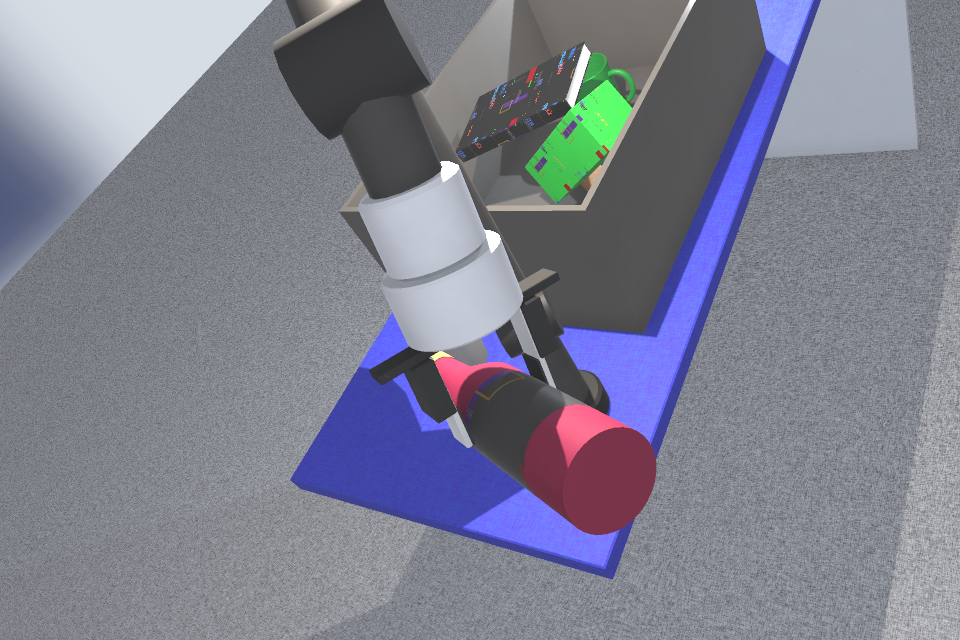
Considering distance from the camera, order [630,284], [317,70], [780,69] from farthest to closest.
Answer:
[780,69]
[630,284]
[317,70]

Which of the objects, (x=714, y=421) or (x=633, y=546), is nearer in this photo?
(x=633, y=546)

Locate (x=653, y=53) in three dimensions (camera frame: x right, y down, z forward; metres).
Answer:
(0.306, -0.471, 1.378)

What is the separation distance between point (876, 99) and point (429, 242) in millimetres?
2157

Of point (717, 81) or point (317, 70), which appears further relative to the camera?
point (717, 81)

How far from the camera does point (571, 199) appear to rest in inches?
49.17

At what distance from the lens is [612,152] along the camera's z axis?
910mm

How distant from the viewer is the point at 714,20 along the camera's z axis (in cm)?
110.4

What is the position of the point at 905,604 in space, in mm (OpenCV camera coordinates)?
(826, 552, 1513)

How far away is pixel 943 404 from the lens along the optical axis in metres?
1.733

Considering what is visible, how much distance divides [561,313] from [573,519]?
0.665m

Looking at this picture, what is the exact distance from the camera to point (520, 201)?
4.286ft

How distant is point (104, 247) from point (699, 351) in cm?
358.8

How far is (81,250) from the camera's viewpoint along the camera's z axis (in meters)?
4.530

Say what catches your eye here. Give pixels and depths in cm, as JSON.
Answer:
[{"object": "bottle", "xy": [553, 444], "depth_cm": 41.3}]

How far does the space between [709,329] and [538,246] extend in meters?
1.327

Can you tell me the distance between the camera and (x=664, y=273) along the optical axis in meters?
1.041

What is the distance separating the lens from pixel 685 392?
6.739 feet
